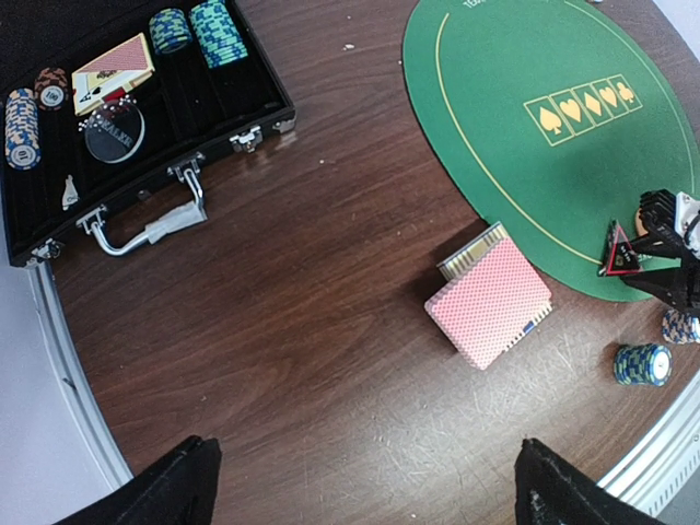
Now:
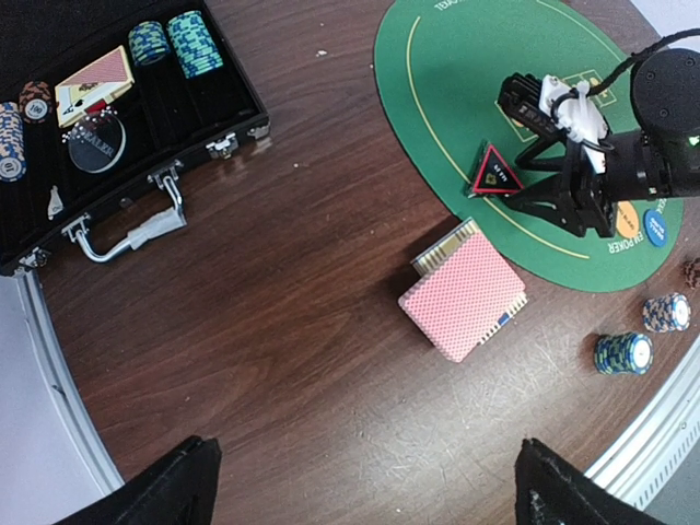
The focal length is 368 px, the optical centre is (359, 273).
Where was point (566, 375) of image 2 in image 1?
[585, 384]
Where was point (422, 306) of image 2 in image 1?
[449, 312]
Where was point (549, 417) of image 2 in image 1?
[567, 426]
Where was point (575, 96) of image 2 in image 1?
moved
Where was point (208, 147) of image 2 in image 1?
[231, 140]
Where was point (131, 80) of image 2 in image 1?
[152, 68]
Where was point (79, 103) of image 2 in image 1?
[96, 91]
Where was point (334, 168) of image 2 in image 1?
[361, 166]
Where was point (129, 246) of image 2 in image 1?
[147, 240]
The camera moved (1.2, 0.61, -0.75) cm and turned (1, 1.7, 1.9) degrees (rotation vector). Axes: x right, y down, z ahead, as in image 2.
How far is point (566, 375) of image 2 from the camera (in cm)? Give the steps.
Match in image 1: (585, 384)
Lens distortion: too large to triangulate
Depth by eye: about 31.6 cm
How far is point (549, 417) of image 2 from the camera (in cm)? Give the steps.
Match in image 1: (567, 426)
Lens distortion: too large to triangulate
Depth by eye: about 30.6 cm
